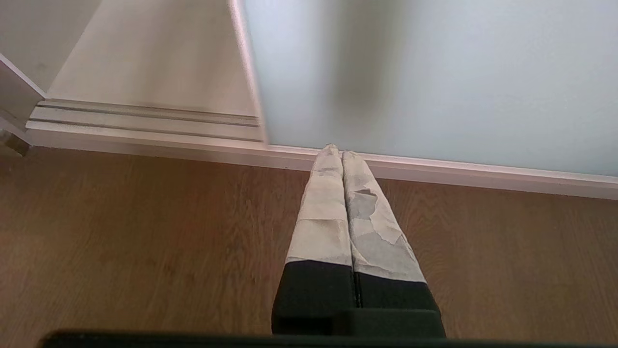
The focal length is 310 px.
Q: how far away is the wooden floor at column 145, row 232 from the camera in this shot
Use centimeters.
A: 70.0 centimeters.
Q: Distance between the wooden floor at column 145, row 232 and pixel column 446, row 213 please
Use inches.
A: 27.6 inches.
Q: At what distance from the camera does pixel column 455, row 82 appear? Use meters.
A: 0.486 meters.
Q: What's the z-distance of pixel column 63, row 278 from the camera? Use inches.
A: 25.7 inches.
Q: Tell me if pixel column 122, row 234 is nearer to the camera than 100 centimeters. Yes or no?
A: Yes.
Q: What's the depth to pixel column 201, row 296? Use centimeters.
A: 64.8 centimeters.
